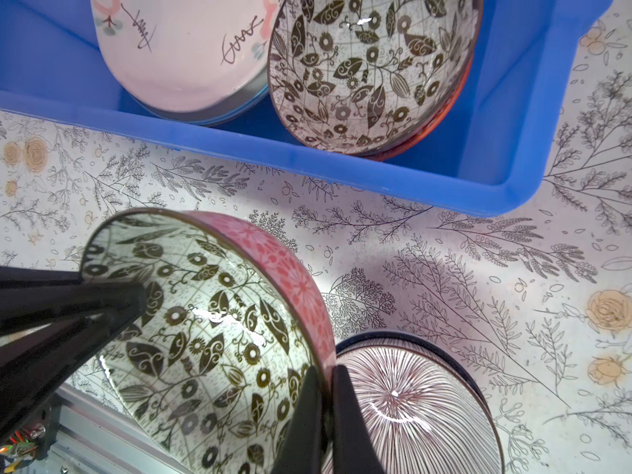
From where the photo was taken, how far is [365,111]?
0.183 meters

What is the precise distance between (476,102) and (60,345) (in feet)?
0.881

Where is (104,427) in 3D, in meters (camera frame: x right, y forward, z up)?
(-0.234, 0.311, -0.198)

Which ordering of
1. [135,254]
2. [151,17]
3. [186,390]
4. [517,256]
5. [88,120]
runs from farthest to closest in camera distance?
[151,17] → [517,256] → [88,120] → [186,390] → [135,254]

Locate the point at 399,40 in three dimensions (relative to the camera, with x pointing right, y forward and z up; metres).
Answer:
(0.055, 0.169, 0.121)

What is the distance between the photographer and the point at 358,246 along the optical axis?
8.79 inches

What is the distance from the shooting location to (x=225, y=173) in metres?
0.257

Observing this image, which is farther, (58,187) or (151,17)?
(58,187)

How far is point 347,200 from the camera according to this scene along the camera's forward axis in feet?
0.736

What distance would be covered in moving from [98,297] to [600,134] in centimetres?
30.6

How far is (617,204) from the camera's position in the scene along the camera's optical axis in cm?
17.2

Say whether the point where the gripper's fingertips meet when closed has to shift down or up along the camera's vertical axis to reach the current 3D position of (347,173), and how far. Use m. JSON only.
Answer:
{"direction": "up", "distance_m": 0.076}

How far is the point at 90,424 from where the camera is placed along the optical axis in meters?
0.316

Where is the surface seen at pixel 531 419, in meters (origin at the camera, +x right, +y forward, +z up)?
(0.160, 0.192, -0.126)

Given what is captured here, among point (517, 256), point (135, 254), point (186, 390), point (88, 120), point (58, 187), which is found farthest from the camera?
point (58, 187)

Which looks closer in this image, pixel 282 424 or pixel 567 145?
pixel 282 424

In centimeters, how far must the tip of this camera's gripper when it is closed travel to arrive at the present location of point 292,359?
4.7

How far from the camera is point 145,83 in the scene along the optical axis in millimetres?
226

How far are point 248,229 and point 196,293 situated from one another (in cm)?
7.3

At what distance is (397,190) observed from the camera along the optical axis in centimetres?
11.9

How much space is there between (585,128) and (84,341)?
1.024ft

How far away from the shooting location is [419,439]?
19.2 centimetres

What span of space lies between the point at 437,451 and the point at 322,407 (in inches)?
6.35

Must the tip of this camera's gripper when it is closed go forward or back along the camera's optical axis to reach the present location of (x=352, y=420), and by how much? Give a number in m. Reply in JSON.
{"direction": "back", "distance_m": 0.027}

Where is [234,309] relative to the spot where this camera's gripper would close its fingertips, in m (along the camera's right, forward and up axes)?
(-0.048, 0.055, 0.011)

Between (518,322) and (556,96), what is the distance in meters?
0.154

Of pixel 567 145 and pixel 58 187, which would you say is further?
pixel 58 187
